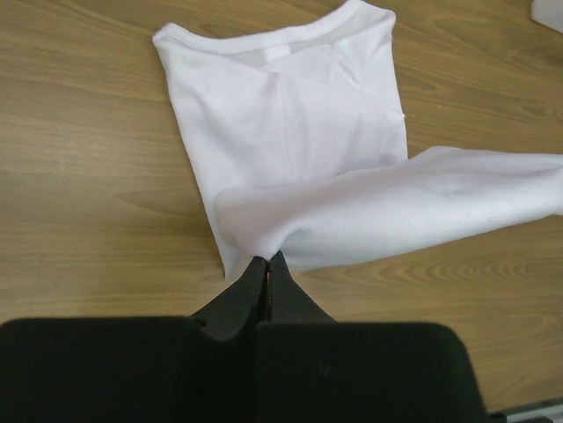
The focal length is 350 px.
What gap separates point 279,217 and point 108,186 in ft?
0.622

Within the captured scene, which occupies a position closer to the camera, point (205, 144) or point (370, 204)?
point (370, 204)

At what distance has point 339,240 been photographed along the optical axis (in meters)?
0.146

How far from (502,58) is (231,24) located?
341mm

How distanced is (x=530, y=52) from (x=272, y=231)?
494 mm

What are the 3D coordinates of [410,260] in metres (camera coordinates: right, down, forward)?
(0.142, 0.050, 0.385)

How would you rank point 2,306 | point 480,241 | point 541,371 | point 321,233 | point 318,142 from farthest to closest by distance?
point 541,371
point 480,241
point 318,142
point 2,306
point 321,233

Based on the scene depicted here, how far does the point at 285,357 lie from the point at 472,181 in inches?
6.59

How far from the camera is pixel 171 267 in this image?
29.1 centimetres

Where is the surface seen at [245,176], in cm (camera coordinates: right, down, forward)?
(-3.3, -3.4, 30.1)

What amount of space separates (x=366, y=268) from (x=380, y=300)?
4.2cm

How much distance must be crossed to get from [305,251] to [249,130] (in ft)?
0.591

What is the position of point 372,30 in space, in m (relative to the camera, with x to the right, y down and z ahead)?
(0.089, -0.185, 0.342)

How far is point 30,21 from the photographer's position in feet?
0.806

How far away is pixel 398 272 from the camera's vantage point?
0.380m

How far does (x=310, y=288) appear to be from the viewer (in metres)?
0.341

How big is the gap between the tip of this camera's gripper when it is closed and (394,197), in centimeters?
6.1

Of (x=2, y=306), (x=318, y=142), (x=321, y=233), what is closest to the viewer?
(x=321, y=233)

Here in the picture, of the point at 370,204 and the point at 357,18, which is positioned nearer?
the point at 370,204

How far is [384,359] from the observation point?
3.1 centimetres

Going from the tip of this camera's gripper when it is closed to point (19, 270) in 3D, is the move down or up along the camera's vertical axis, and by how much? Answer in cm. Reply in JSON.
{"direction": "down", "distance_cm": 2.1}

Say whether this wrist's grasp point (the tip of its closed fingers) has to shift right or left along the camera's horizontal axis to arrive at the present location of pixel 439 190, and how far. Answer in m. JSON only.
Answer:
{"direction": "right", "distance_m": 0.078}

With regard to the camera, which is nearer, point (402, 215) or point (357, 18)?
point (402, 215)

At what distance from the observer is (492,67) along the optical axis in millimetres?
416

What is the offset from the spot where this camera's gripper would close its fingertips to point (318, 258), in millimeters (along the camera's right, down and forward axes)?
(21, 0, 3)

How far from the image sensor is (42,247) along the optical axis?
0.256m

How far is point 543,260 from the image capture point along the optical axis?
0.471 metres
